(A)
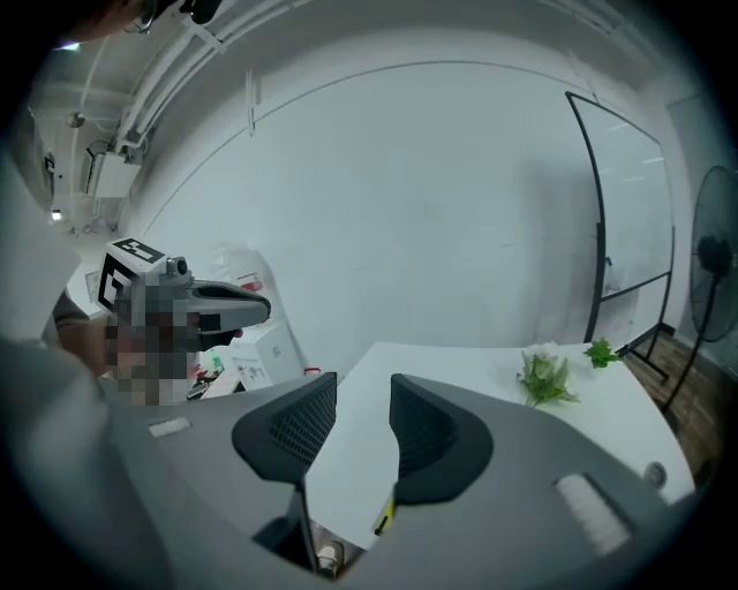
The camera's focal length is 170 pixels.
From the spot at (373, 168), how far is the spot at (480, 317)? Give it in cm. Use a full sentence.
In the real scene, the spot at (373, 168) and the spot at (480, 317) are separated by 89.8 cm, point to point.
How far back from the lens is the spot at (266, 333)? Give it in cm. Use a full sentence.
Seen from the camera, the spot at (266, 333) lies at a depth of 86.0 cm.
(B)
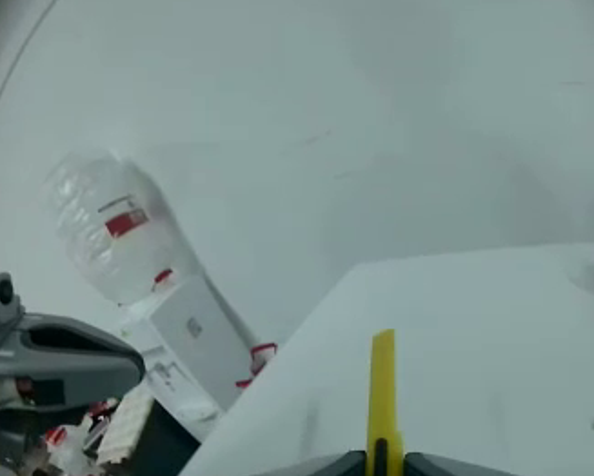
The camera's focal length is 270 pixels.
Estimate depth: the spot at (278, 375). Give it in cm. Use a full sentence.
Seen from the camera, the spot at (278, 375) lies at a depth of 35.6 cm.
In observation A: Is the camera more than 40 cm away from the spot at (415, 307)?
Yes
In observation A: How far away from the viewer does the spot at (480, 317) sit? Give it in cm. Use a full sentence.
The picture puts the spot at (480, 317) at a depth of 79.9 cm.
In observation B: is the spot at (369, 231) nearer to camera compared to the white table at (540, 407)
No
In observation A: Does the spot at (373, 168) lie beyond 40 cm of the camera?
Yes
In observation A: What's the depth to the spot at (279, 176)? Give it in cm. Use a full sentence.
From the lens, the spot at (279, 176) is about 79.0 cm away.
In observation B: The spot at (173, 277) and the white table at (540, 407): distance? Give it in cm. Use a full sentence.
In the real scene, the spot at (173, 277) and the white table at (540, 407) are separated by 103.6 cm, point to point.
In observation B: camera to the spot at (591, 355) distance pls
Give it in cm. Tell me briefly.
The depth at the spot at (591, 355) is 14.4 cm.
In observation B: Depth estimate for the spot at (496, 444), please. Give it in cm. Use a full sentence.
Looking through the camera, the spot at (496, 444) is about 12.8 cm away.
